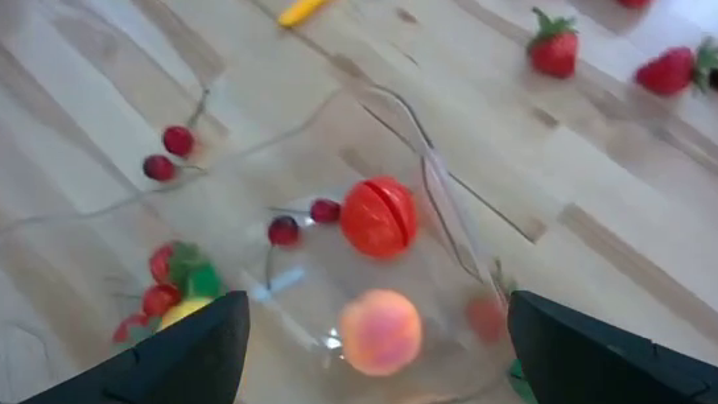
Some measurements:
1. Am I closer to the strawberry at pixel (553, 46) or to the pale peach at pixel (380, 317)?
pale peach
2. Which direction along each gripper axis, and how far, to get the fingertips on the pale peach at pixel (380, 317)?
right: 0.7 cm, down: 8.3 cm, forward: 13.2 cm
